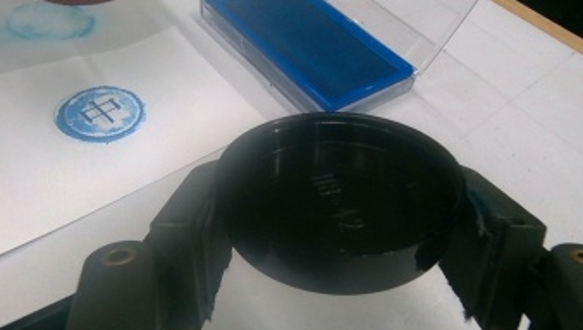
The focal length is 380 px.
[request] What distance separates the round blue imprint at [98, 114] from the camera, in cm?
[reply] 20.0 centimetres
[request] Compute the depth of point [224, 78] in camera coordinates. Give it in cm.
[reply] 23.7 centimetres
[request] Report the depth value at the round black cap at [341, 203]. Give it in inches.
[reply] 3.9 inches
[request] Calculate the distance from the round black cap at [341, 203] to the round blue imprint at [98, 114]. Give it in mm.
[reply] 157 millimetres
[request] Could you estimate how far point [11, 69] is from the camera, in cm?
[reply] 21.0 centimetres
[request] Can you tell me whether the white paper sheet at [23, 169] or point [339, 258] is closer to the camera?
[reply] Point [339, 258]
